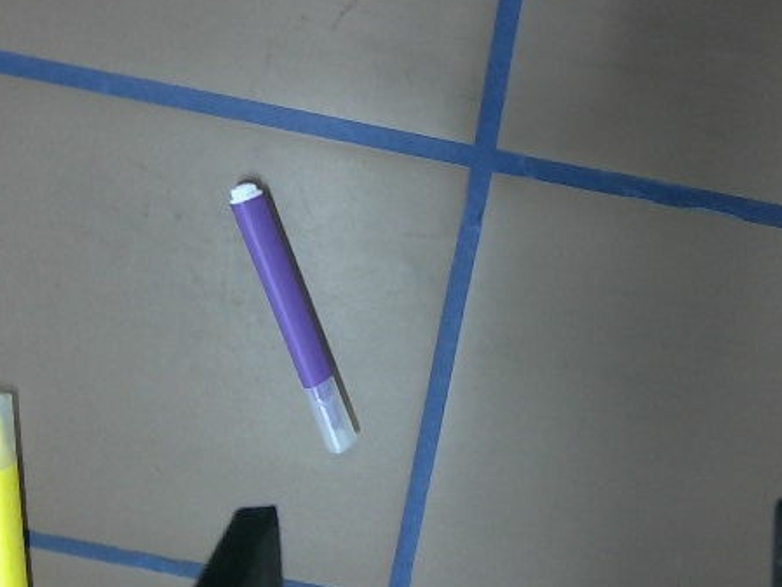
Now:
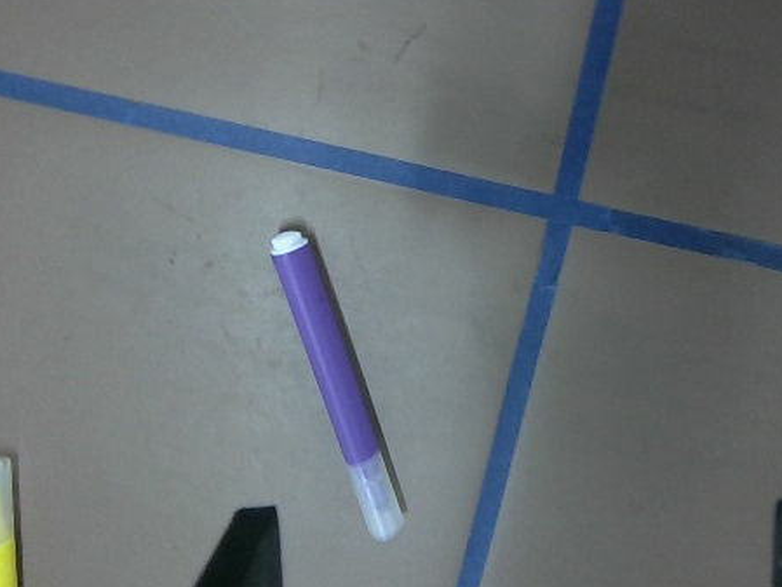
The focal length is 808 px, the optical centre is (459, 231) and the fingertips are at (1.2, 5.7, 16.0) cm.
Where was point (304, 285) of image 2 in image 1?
[260, 231]
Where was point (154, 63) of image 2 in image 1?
[125, 39]
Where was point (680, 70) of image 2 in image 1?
[579, 32]
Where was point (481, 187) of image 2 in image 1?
[411, 140]
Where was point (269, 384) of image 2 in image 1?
[234, 320]
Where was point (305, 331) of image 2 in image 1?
[263, 272]
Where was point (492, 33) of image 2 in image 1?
[414, 4]
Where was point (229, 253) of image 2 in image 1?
[195, 205]
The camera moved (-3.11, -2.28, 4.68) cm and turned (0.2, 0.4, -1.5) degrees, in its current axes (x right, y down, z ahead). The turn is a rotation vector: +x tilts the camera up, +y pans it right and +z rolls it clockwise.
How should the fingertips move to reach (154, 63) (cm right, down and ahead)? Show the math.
Same point in image 1: (125, 39)
Lens distortion: small
Without the rotation = (125, 39) rotated by (-0.2, -0.4, 1.5) degrees = (124, 33)
Disparity in x = 124 - 154 = -30 px
Pixels from centre = 124 - 459 = -335 px
Depth = (focal length * move right - pixels from centre * move ahead) / disparity = (808 * (-3.11) - (-335) * 4.68) / (-30) = (-2512.88 - (-1567.8)) / (-30) = -945.08 / (-30) = 31.5 cm
Right of the camera = (x - centre x) * depth / focal length = (154 - 459) * 31.5 / 808 = -11.9 cm
Down from the camera = (y - centre y) * depth / focal length = (63 - 231) * 31.5 / 808 = -6.5 cm
Offset = (right, down, depth) - fingertips = (-11.9, -6.5, 31.5) - (1.2, 5.7, 16.0) = (-13.1, -12.2, 15.5) cm
Would the fingertips close on that exact spot? no
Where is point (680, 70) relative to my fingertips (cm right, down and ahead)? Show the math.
Same point in image 1: (579, 32)
Lens distortion: small
Without the rotation = (579, 32) rotated by (-0.2, -0.4, 1.5) degrees = (578, 38)
Disparity in x = 578 - 680 = -102 px
Pixels from centre = 578 - 459 = 119 px
Depth = (focal length * move right - pixels from centre * move ahead) / disparity = (808 * (-3.11) - 119 * 4.68) / (-102) = (-2512.88 - 556.92) / (-102) = -3069.8 / (-102) = 30.1 cm
Right of the camera = (x - centre x) * depth / focal length = (680 - 459) * 30.1 / 808 = 8.2 cm
Down from the camera = (y - centre y) * depth / focal length = (70 - 231) * 30.1 / 808 = -6.0 cm
Offset = (right, down, depth) - fingertips = (8.2, -6.0, 30.1) - (1.2, 5.7, 16.0) = (7.0, -11.7, 14.1) cm
Would the fingertips close on that exact spot? no
